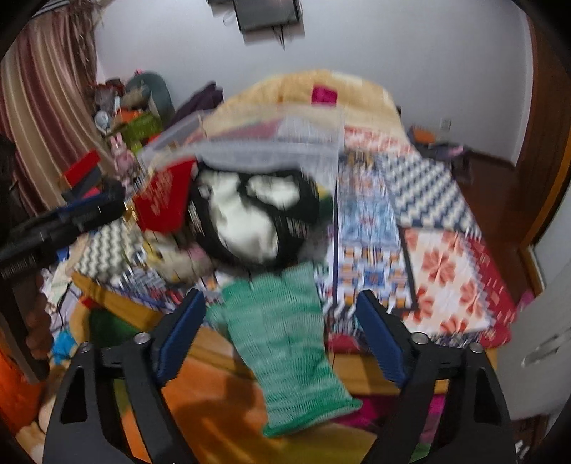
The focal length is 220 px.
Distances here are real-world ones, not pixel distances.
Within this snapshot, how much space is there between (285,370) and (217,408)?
68mm

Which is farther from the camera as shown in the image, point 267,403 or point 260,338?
point 260,338

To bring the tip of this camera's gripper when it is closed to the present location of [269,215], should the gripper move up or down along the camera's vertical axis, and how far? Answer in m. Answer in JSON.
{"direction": "up", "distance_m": 0.053}

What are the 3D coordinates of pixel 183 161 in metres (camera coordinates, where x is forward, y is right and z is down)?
(0.186, -0.090, -0.071)

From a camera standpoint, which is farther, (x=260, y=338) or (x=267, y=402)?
(x=260, y=338)

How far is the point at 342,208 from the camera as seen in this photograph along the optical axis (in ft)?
0.76

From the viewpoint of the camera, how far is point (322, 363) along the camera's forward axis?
4.45 inches

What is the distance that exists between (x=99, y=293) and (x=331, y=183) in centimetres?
28.8

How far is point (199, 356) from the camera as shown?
0.14 meters

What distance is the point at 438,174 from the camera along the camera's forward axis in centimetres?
26.4

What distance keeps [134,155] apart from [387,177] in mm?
1202

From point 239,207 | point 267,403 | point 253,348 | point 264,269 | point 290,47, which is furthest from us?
point 290,47

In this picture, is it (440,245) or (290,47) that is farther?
(290,47)

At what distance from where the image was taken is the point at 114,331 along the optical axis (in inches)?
6.40

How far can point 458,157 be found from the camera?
3.047 ft

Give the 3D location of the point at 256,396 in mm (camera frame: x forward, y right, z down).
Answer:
(123, -16, 110)

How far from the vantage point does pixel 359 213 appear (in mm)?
225

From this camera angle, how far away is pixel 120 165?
0.94 m

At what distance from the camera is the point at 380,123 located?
55.3cm

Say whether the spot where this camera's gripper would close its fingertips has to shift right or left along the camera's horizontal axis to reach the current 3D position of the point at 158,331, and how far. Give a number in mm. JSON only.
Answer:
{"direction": "left", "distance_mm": 48}

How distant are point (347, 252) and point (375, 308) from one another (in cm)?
10.7

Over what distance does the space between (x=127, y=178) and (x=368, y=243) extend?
1.14 m

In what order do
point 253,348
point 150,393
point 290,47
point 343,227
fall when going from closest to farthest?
point 150,393, point 253,348, point 343,227, point 290,47

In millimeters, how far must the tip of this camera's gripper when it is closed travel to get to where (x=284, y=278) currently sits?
24

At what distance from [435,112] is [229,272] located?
1.77 m

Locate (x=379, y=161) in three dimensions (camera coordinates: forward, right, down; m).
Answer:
(0.295, 0.152, -0.113)

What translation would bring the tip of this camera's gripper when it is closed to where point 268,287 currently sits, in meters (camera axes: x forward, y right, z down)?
(0.019, -0.008, -0.002)
